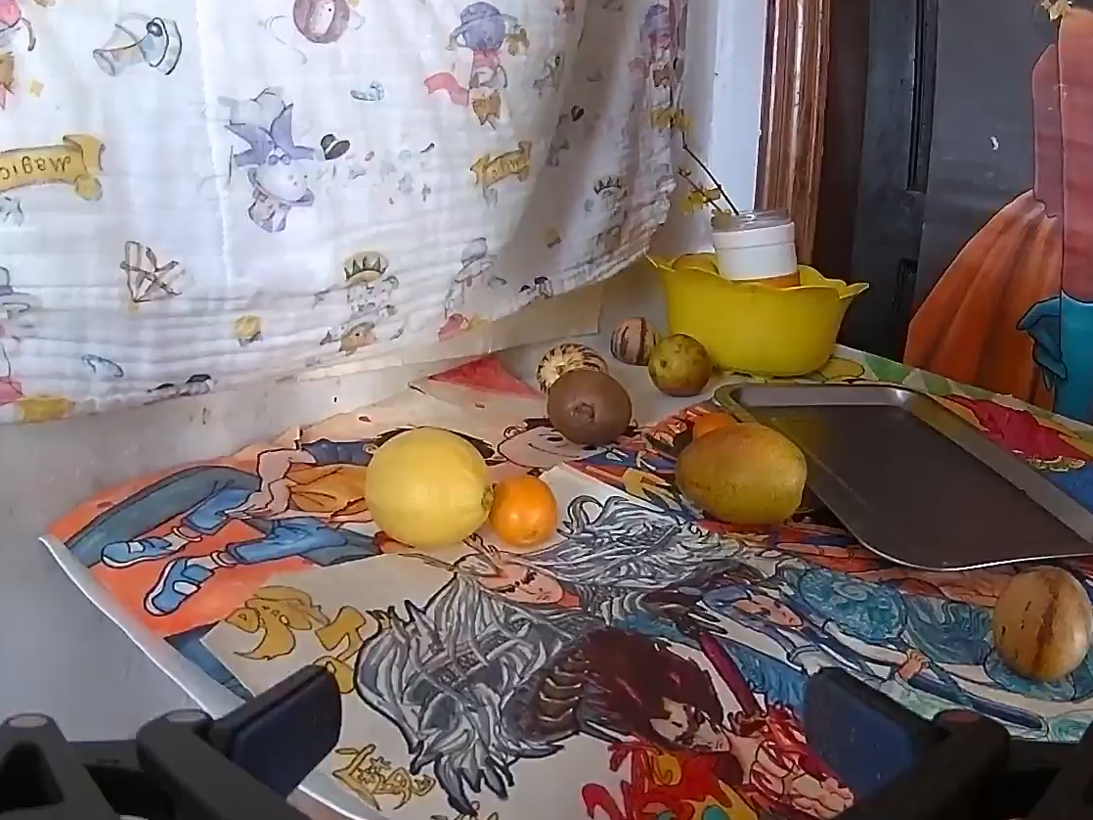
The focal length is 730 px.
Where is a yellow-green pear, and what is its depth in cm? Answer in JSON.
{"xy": [678, 366], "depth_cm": 58.4}
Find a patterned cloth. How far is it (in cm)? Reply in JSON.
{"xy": [173, 112], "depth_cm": 26.9}
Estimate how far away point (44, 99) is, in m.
0.22
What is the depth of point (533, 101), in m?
0.46
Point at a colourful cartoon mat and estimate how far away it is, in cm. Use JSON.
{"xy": [529, 630], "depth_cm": 27.7}
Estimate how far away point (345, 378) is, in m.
0.47
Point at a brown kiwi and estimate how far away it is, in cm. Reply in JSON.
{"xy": [590, 405], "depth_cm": 45.7}
